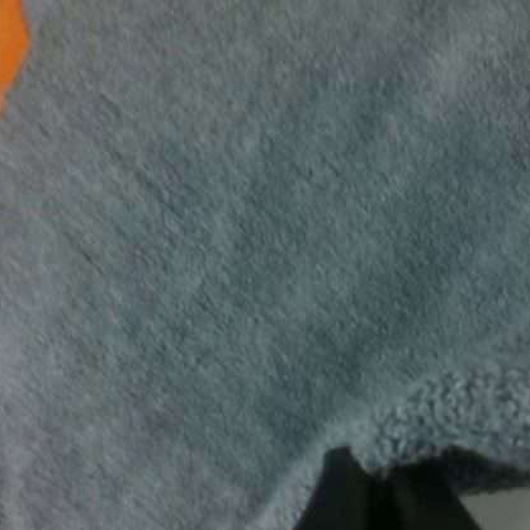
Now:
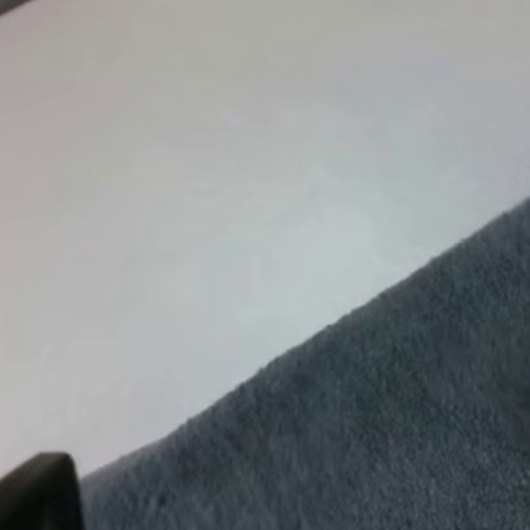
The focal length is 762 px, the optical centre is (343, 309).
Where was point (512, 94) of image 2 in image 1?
out of view
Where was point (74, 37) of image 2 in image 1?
out of view
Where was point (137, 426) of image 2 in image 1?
out of view
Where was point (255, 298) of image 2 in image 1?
out of view
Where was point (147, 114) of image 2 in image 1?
out of view
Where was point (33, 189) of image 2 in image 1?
out of view
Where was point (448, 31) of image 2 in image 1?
out of view
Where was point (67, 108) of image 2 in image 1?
out of view
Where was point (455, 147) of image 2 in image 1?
out of view
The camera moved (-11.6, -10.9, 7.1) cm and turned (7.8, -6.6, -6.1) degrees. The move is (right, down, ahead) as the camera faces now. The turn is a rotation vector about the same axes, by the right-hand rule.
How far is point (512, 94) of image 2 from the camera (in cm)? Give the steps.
In image 1: out of view, so can't triangulate
Depth by eye: about 20.3 cm
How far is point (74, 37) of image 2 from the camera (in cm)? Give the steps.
In image 1: out of view, so can't triangulate
Depth by eye: about 25.5 cm
